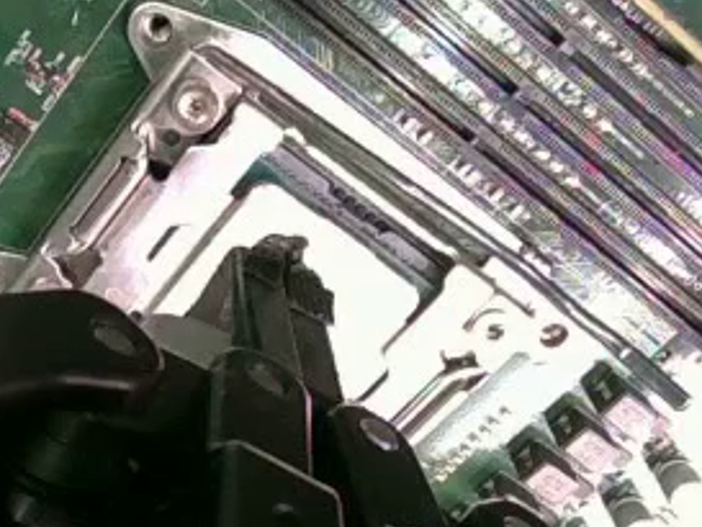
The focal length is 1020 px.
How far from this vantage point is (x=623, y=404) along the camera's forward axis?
20.4 centimetres

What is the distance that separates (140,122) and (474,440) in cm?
9.5

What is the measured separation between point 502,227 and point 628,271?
25 millimetres

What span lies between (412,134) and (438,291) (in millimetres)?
29

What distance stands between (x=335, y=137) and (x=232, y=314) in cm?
4.9

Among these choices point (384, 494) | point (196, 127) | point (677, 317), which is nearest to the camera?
point (384, 494)

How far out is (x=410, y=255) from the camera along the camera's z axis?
0.627ft

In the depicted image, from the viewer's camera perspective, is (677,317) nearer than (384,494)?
No

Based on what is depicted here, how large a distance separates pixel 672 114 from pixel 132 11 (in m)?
0.093

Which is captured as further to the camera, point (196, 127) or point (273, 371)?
point (196, 127)

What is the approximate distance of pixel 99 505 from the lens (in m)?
0.107

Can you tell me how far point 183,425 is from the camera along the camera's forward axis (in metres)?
0.113

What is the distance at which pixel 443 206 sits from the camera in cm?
19.0

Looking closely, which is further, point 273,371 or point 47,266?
point 47,266

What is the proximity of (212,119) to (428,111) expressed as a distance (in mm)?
37

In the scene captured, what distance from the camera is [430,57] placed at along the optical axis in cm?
17.7

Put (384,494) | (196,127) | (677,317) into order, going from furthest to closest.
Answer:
(677,317)
(196,127)
(384,494)

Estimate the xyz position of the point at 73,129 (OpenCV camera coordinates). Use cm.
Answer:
(-4.9, -2.4, 17.8)

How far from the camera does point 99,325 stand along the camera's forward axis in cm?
11.3

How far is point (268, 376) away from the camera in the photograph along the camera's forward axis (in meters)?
0.124

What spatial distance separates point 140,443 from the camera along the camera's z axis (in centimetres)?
10.8

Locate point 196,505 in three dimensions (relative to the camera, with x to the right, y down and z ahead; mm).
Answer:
(-15, 23, 95)

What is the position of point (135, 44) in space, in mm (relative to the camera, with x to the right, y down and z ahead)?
(-36, -37, 172)
